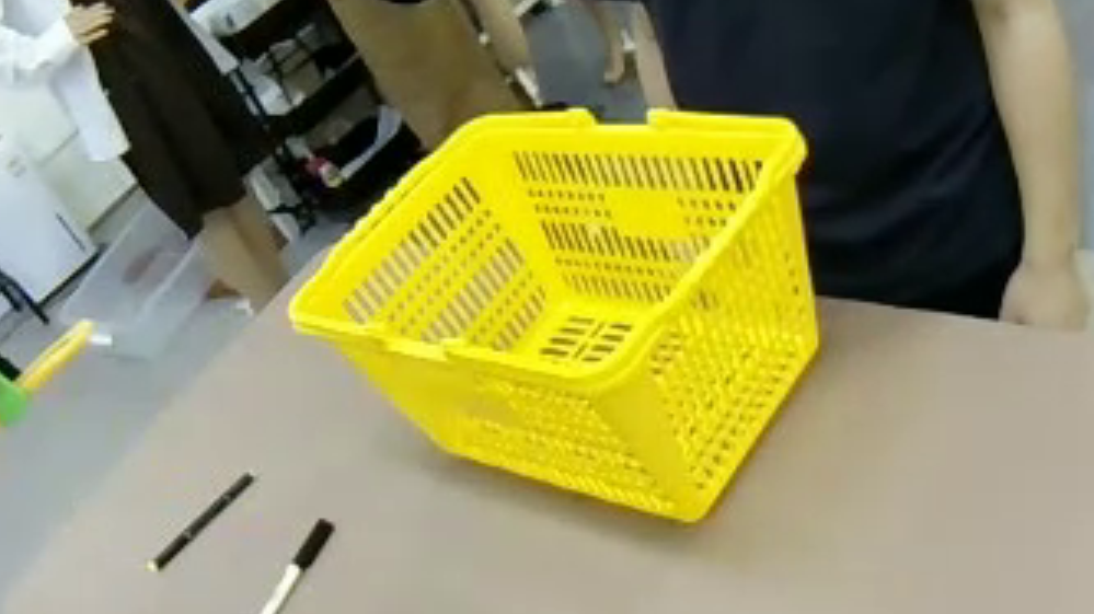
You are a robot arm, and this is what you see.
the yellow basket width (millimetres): 370
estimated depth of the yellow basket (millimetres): 1062
